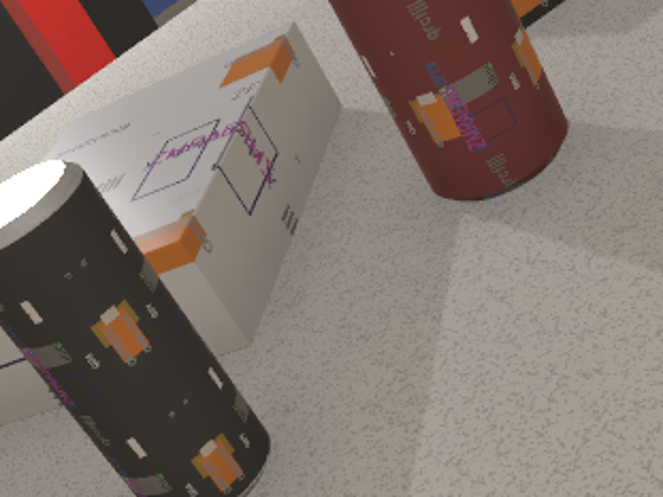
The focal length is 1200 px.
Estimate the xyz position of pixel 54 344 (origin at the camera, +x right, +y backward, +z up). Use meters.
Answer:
(-0.091, -0.391, -0.031)

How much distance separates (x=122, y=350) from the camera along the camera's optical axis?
39.6 cm

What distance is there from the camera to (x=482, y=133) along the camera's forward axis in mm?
503

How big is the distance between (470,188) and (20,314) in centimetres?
21.3

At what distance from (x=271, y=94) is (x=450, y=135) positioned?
0.147 metres

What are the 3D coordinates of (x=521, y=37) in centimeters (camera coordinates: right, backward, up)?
(7.9, -50.5, 8.8)

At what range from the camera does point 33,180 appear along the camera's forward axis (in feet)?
1.313

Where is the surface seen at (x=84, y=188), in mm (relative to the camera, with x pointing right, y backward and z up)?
(-80, -390, 19)

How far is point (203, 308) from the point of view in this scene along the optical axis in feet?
1.697

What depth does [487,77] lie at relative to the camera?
494 mm

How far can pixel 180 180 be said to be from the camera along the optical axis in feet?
1.835

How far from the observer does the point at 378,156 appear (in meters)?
0.623

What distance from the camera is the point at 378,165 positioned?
2.016ft

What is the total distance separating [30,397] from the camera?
569mm
